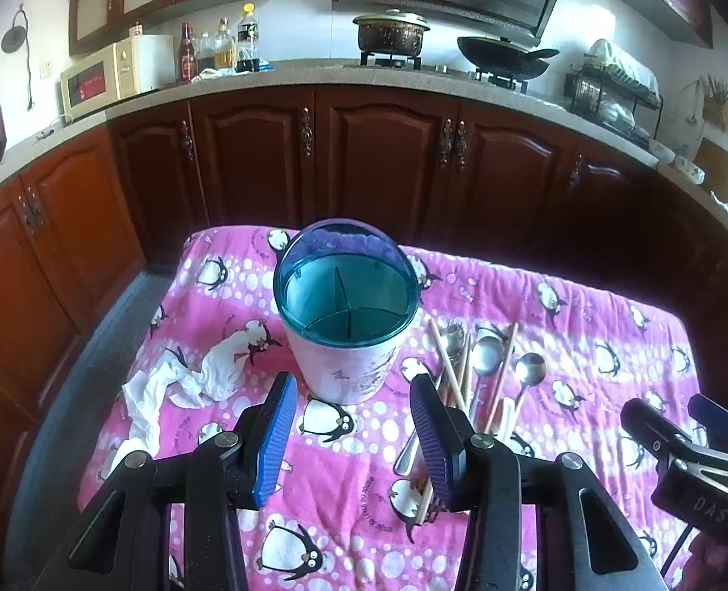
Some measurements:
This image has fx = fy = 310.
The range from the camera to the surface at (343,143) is 83cm.
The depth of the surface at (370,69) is 67cm.
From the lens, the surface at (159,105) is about 72cm away.
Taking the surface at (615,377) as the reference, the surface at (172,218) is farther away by 68cm.
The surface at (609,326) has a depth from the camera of 36cm.
